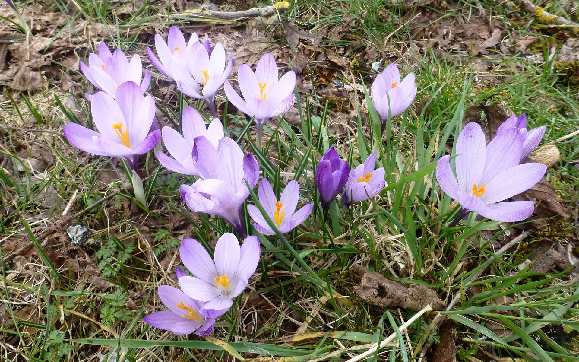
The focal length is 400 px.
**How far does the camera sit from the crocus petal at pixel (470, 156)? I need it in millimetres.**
approximately 213 mm

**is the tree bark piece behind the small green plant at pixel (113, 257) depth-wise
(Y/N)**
N

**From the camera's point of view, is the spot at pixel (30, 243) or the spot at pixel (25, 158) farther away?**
the spot at pixel (25, 158)

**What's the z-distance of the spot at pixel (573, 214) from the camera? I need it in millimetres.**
approximately 283 mm

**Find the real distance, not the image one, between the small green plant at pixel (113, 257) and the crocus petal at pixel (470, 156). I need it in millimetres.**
approximately 225 mm

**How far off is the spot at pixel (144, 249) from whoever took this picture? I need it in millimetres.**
approximately 268 mm

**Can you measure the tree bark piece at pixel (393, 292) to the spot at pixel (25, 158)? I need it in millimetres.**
approximately 304 mm

